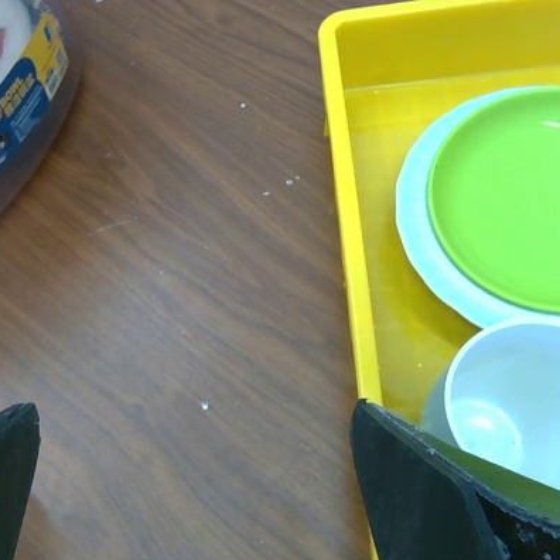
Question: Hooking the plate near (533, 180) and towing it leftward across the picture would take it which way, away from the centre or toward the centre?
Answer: Toward the centre.

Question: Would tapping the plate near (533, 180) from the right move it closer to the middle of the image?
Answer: Yes.

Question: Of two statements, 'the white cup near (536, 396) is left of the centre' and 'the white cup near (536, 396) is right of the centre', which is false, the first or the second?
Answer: The first.

